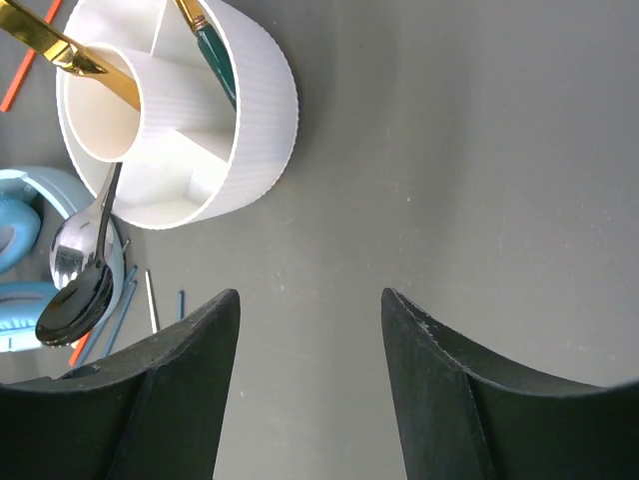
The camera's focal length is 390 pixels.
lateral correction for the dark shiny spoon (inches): left: 5.1
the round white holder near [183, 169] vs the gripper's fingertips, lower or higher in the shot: higher
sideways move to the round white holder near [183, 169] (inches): left: 4.0
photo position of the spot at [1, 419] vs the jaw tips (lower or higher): lower
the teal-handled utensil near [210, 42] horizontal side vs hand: left
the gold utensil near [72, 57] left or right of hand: left
